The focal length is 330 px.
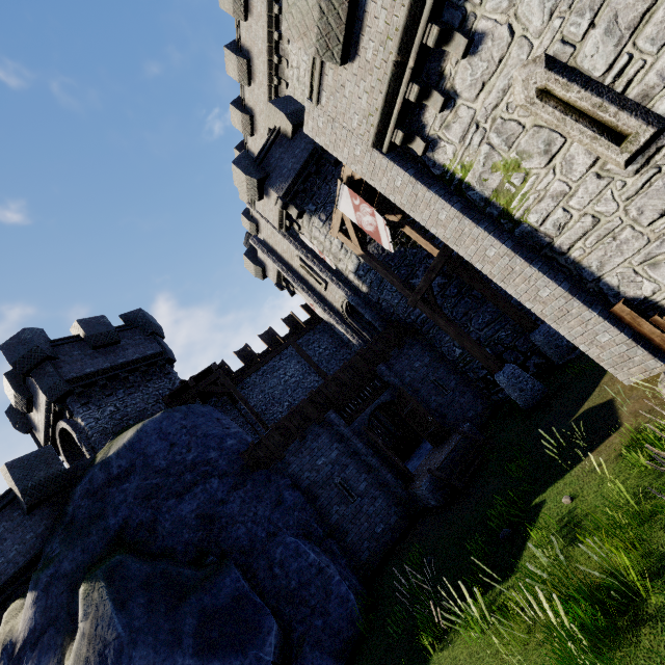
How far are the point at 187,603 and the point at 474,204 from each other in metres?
12.0

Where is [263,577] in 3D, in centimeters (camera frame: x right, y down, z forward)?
(-188, 666, 905)

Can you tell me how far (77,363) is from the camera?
1591 centimetres

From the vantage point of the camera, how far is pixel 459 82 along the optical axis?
688cm

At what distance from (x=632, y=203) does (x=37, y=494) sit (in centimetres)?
1865

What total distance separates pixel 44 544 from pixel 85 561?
3.29m

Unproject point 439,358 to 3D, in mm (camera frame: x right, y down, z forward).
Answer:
(4890, 1216, 15266)

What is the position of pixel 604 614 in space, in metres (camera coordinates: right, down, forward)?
(3.15, 3.27, 3.85)

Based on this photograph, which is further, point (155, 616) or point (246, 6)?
point (246, 6)

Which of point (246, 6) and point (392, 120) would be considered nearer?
point (392, 120)

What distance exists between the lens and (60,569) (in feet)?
32.1

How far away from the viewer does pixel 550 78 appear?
5750 mm

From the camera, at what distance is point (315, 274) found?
19.3 metres

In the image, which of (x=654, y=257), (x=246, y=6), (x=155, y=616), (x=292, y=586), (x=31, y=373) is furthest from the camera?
(x=246, y=6)

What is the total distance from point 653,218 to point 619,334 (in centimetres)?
231

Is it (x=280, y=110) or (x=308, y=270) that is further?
(x=308, y=270)

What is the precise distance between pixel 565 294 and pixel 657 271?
147 cm

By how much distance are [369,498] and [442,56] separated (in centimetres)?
1276

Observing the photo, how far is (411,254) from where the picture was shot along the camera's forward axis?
49.4 feet

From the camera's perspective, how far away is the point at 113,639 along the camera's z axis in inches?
292

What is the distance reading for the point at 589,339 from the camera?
7.45 meters

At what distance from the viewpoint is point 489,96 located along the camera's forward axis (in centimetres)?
664

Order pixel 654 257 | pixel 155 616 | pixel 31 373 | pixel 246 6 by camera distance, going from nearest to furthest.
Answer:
pixel 654 257 < pixel 155 616 < pixel 31 373 < pixel 246 6
